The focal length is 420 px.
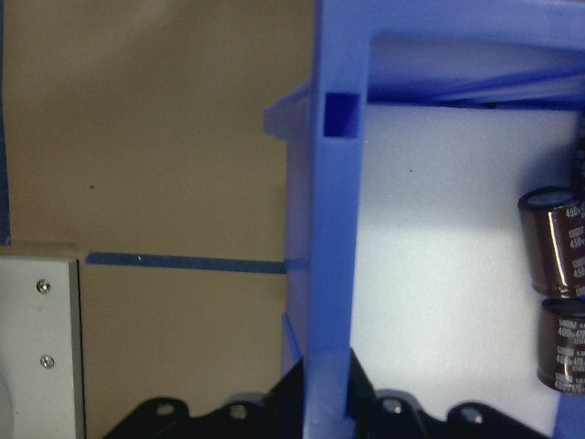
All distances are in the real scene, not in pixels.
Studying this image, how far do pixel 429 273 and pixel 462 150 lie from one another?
7.0 centimetres

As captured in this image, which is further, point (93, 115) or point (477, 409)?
point (93, 115)

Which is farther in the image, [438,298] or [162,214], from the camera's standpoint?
[162,214]

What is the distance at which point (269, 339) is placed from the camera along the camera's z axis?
33.6 cm

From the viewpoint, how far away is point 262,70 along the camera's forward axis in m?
0.308

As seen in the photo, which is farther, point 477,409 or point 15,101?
point 15,101

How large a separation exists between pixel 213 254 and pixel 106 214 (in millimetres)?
87

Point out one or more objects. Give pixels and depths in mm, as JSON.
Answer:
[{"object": "dark capacitors", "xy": [558, 245], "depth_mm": 224}]

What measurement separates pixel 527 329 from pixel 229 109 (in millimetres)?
244

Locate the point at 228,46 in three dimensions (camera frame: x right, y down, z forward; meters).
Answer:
(-0.049, -0.125, 0.305)

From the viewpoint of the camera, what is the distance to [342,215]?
10.3cm

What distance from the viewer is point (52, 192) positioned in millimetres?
320

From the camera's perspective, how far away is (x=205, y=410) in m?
0.344

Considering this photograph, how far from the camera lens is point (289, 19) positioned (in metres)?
0.303

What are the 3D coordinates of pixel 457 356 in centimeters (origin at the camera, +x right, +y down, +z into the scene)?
(9.6, 8.1, 25.0)

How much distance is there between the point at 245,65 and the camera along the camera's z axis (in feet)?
1.008

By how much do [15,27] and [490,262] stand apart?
0.359m

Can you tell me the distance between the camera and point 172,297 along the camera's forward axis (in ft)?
1.090
